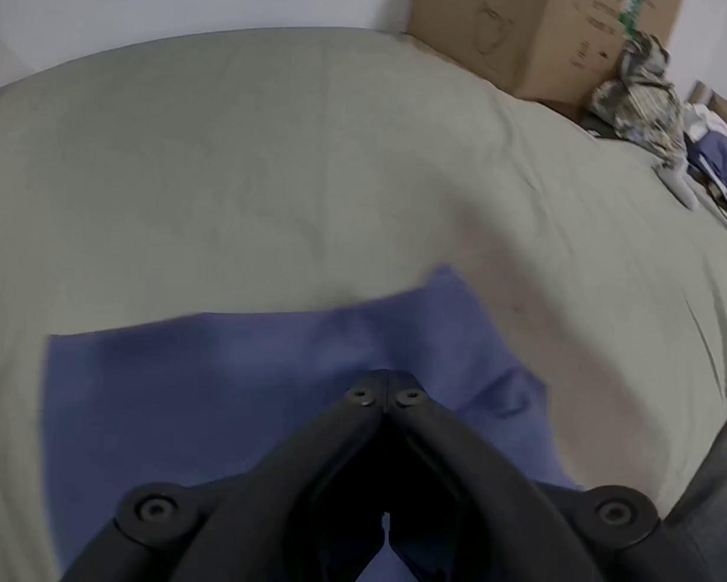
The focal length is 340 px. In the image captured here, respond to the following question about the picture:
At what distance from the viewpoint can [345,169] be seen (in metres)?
0.31

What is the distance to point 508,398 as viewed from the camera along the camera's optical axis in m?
0.17

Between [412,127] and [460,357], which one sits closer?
[460,357]

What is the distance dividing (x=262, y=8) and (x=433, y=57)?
1.780ft

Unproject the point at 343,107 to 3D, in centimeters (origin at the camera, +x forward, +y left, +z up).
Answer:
(39.7, 3.0, 24.2)

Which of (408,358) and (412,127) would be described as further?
(412,127)

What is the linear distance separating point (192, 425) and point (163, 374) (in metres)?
0.03

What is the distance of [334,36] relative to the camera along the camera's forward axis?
70.9cm

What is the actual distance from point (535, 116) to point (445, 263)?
0.45 metres

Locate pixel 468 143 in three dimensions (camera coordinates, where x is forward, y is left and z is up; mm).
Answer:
(373, -130, 180)

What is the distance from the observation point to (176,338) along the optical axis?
0.586ft

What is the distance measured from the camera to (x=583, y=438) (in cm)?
16.8

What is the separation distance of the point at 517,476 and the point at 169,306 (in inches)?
8.33

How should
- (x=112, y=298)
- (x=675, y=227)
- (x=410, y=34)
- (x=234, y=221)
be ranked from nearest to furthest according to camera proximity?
(x=112, y=298), (x=234, y=221), (x=675, y=227), (x=410, y=34)

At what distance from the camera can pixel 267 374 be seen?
174mm

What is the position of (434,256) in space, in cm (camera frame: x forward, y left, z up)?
(25.0, -5.4, 2.6)

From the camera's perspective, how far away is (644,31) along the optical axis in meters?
0.44

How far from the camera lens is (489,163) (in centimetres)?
34.7

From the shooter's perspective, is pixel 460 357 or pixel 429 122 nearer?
pixel 460 357

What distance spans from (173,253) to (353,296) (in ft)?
0.45

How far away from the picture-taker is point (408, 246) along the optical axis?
253mm

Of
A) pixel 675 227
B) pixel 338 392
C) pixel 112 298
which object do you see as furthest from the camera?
pixel 675 227

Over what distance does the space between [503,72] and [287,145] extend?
54.1 cm
